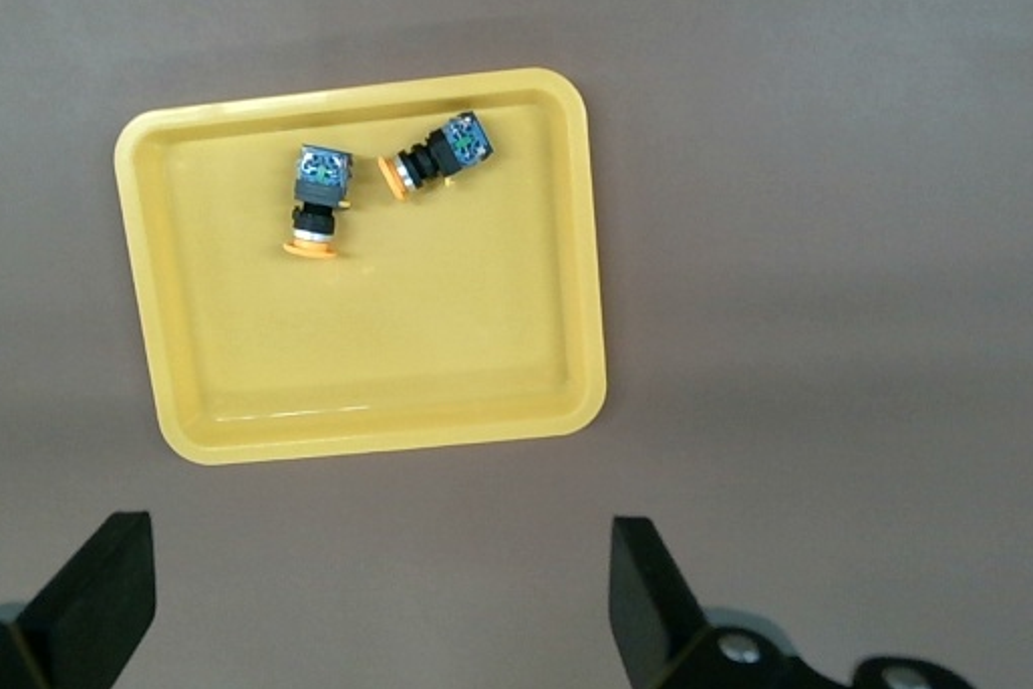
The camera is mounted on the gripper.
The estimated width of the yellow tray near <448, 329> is 33.1 cm.
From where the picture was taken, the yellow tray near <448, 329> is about 59.0 cm away.
